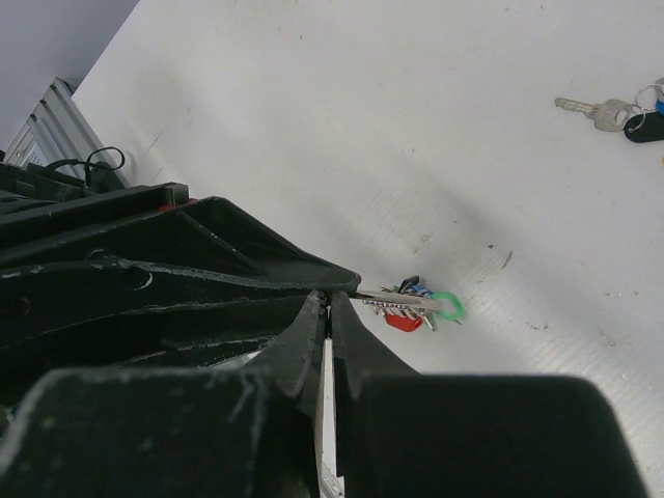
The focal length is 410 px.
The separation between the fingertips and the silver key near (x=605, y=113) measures 287 mm.
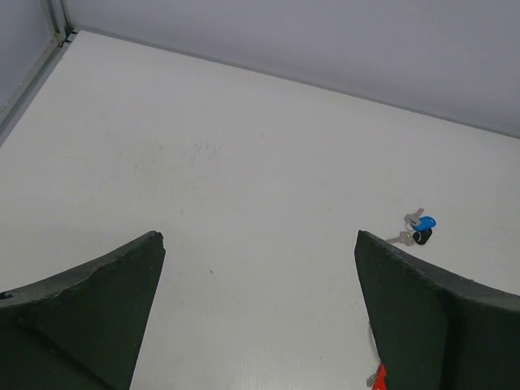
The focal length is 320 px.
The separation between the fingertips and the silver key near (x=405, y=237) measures 418 mm.
